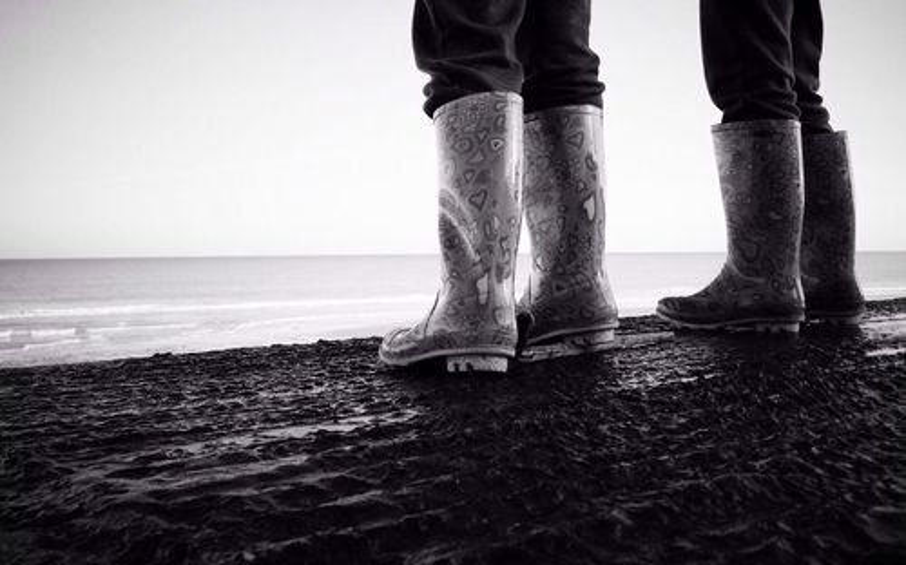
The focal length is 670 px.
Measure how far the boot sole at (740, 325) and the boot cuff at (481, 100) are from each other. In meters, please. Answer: roughly 0.605 m
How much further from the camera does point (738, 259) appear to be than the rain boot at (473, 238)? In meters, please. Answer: It's 0.311 m farther away.
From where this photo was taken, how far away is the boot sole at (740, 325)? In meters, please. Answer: Around 1.081 m.
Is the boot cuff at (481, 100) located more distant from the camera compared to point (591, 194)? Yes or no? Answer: no
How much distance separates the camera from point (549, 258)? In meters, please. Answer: Close to 0.909 m.
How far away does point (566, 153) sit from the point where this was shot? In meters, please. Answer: Somewhere near 0.892 m.
